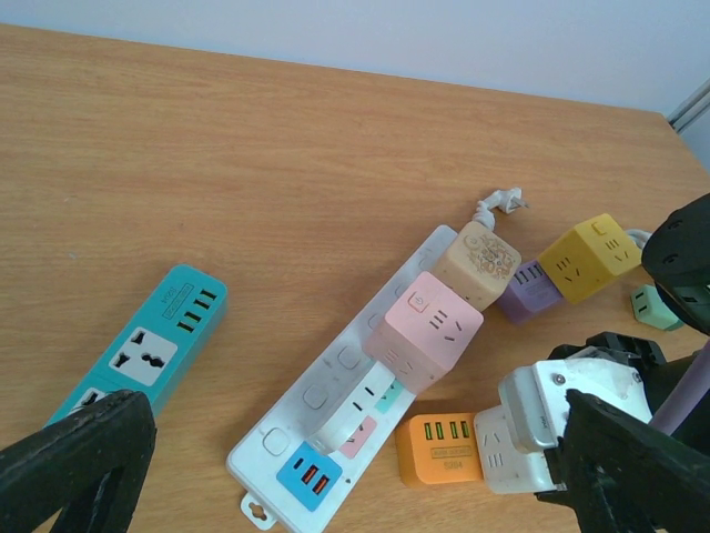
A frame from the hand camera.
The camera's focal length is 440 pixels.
1. Which is positioned farther from the gripper's fingertips, the plug at (357, 406) or the pink cube at (427, 327)?
pink cube
2. Pick the long white power strip at (296, 419) as your reference: is the pink cube at (427, 327) to the left or to the right in the frame?
right
3. For the teal power strip at (150, 350) to end up at the plug at (357, 406), does it shift right or left?
right
4. Which vertical image direction should the gripper follow to line up with the long white power strip at (296, 419)?
down
